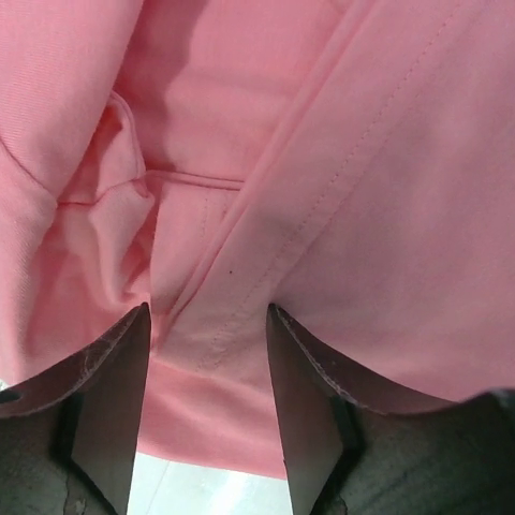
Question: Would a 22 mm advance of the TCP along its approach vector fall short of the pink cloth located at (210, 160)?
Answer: yes

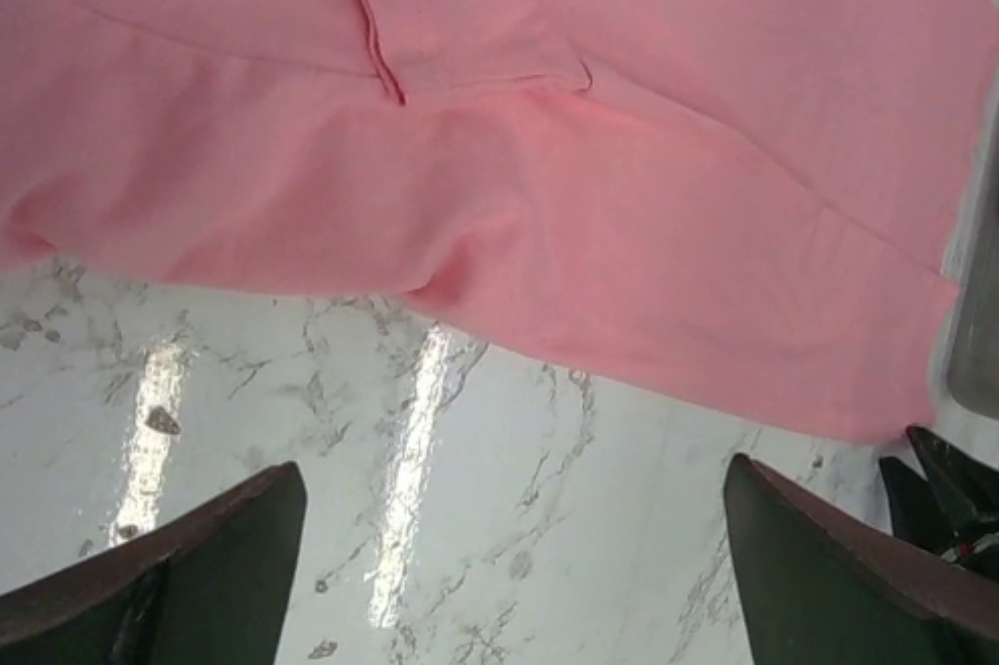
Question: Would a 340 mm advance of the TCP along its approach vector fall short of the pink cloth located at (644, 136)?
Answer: no

